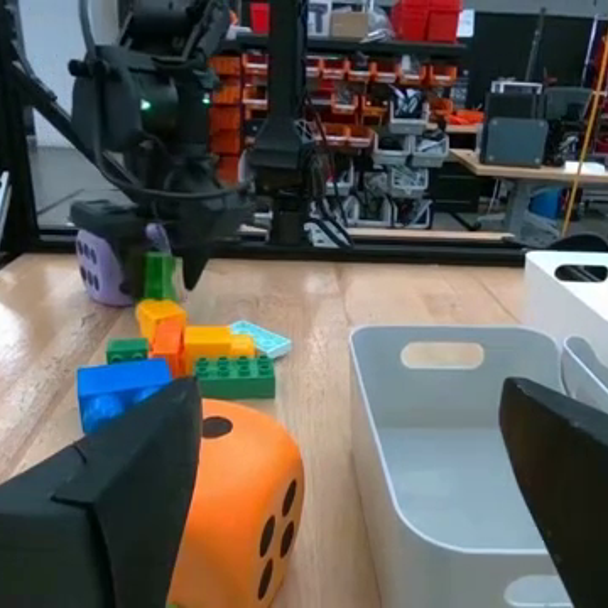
Would you be wrong to say the yellow block near (156, 311) is in neither the centre nor the left of the picture?
yes
To turn away from the yellow block near (156, 311), should the wrist camera pan right or left?
right
If the image were displayed upside down on a monitor, which of the orange block near (242, 526) or the yellow block near (156, 311) would a viewer see further up the screen?
the orange block
In pixel coordinates with the origin at the top-left and y increasing downward, which has the larger y value: the green block near (235, 379) or the orange block near (242, 526)?
the orange block
